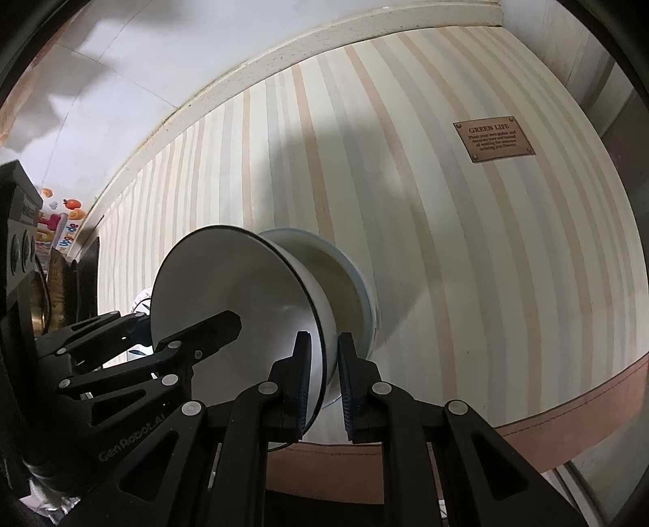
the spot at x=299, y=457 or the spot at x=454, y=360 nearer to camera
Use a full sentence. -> When the spot at x=299, y=457 and the spot at x=454, y=360 are compared by distance to the camera, the closer is the spot at x=454, y=360.
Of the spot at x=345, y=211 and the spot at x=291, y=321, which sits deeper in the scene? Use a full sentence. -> Comparing the spot at x=291, y=321 and the spot at x=345, y=211, the more distant object is the spot at x=345, y=211.
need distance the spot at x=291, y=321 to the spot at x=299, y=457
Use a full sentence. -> A string stretched from the spot at x=291, y=321 to the spot at x=299, y=457 would measure 6.5 inches.
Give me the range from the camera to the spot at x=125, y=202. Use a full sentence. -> The distance from the camera to the spot at x=125, y=202 is 16.1 inches.
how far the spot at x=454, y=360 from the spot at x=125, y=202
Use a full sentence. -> The distance of the spot at x=454, y=360 from the spot at x=125, y=202 is about 25.1 inches.
